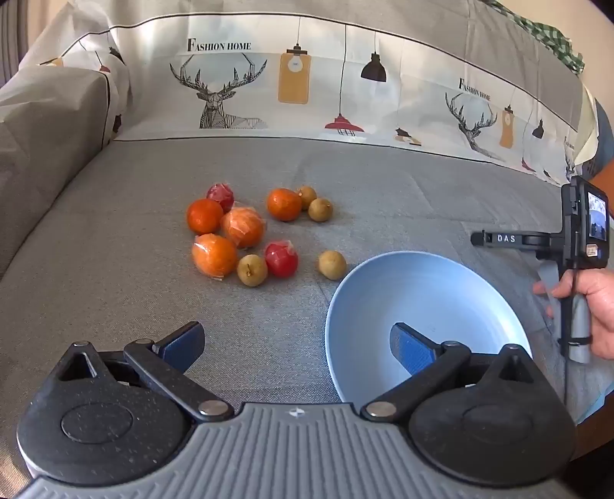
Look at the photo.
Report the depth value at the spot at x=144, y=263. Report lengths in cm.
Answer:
24.8 cm or so.
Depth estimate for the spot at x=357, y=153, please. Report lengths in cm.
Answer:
The camera is 46.3 cm from the spot at x=357, y=153.
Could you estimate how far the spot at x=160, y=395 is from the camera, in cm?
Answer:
I'd estimate 6.0 cm.
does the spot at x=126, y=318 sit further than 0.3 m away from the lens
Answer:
no
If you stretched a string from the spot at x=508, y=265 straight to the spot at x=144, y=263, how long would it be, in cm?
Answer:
44.8 cm
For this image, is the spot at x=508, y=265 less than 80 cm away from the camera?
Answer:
yes
